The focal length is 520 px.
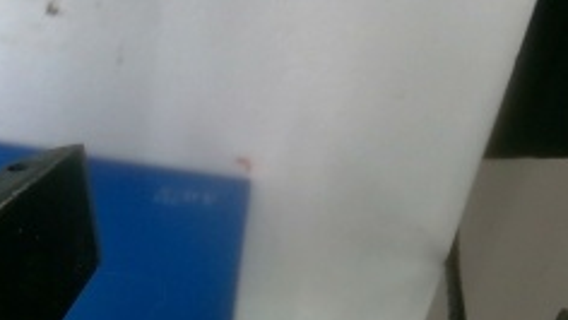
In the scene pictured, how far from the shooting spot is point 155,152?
1.049ft

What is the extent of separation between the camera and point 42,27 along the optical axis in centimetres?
28.5

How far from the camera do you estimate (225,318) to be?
221 millimetres

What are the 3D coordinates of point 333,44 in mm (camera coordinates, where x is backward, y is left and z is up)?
(-288, -27, 64)

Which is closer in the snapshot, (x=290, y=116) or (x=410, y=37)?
(x=410, y=37)

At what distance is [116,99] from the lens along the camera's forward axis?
0.304 metres

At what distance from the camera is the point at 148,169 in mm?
317

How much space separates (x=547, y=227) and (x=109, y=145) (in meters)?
1.061

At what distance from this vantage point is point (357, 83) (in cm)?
29.8

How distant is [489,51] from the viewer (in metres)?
0.290

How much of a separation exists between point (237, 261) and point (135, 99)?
0.116 meters

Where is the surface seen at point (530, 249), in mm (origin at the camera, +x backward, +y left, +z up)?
(-1146, -548, -198)

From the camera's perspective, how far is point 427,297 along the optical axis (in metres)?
0.372

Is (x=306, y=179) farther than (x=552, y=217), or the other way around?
(x=552, y=217)

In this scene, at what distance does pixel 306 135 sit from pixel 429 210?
97mm

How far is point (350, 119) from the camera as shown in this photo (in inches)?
12.16

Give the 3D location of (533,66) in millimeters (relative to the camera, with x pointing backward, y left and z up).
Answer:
(-375, -183, 69)

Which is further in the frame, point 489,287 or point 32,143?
point 489,287

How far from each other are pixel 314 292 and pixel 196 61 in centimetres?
18.2

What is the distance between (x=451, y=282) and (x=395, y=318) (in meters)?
0.054

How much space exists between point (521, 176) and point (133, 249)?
98.3 centimetres

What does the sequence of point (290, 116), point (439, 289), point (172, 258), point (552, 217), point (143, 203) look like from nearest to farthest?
point (172, 258), point (143, 203), point (290, 116), point (439, 289), point (552, 217)

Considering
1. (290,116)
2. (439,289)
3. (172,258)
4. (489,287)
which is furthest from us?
(489,287)
